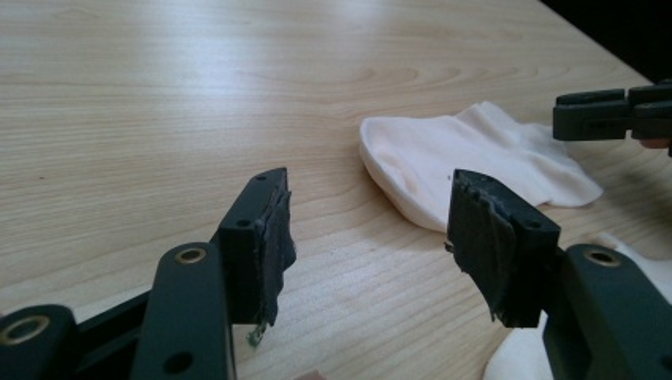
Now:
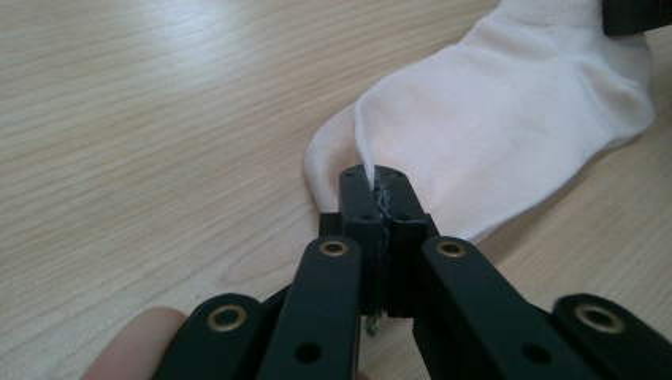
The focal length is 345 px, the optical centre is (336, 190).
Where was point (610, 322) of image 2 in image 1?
on the gripper
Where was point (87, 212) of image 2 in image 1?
out of view
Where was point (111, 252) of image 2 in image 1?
out of view
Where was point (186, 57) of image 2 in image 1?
[346, 241]
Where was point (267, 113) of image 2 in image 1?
[430, 324]
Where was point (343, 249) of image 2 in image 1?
on the gripper
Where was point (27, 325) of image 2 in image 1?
out of view
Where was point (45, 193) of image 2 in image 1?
out of view
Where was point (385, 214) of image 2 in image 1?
on the gripper
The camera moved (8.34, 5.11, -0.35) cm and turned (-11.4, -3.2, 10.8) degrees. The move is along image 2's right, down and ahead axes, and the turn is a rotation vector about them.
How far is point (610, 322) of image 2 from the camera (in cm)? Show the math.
Same point in image 1: it moves with the camera, so can't triangulate
Depth by eye: about 5.7 cm
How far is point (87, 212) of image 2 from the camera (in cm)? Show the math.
Same point in image 1: out of view, so can't triangulate
Depth by eye: about 11.6 cm
